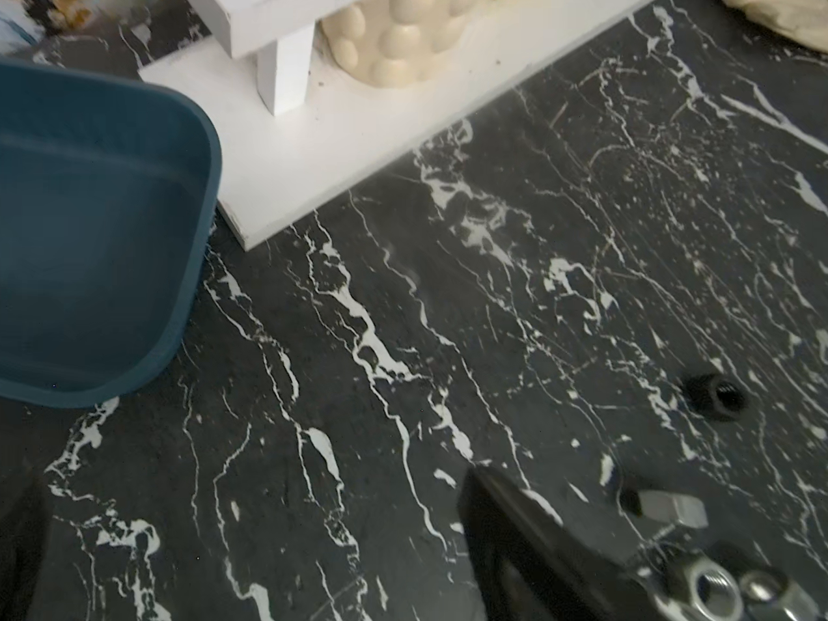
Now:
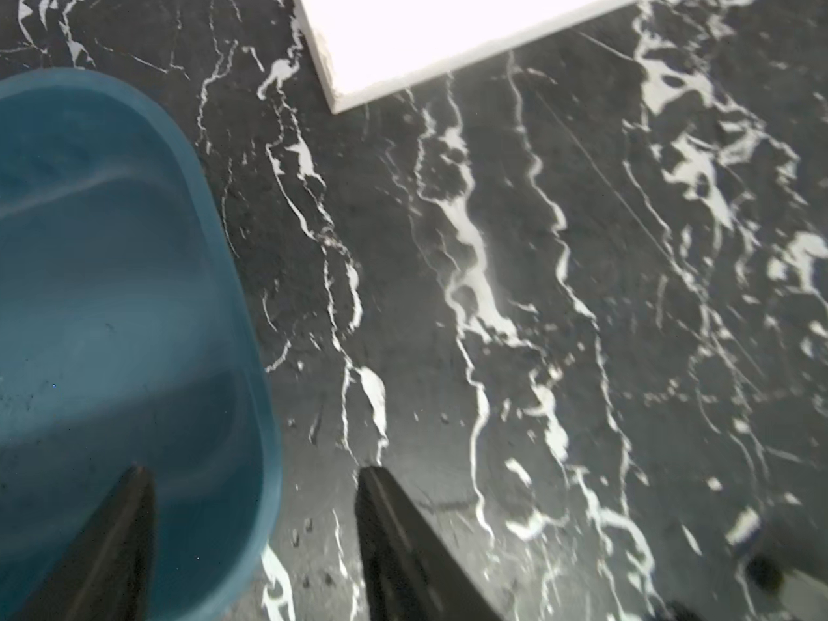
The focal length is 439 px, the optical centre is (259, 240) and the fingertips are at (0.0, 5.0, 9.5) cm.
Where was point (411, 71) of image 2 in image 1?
[289, 212]
